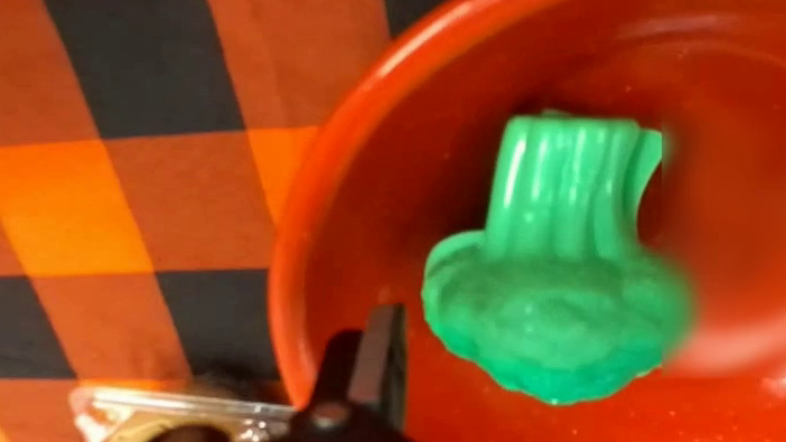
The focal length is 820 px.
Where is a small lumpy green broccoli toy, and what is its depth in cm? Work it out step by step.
Position in the image: (554, 304)
Endpoints: (524, 117), (573, 402)
Apparent size = sqrt((573 - 524)^2 + (402 - 117)^2) = 289 px
Physical size: about 5.8 cm
Distance from the camera = focal length * physical size / apparent size = 820 * 5.8 / 289 = 16.5 cm
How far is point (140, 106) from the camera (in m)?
0.200
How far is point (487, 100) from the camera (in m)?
0.166
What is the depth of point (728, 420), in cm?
20.6
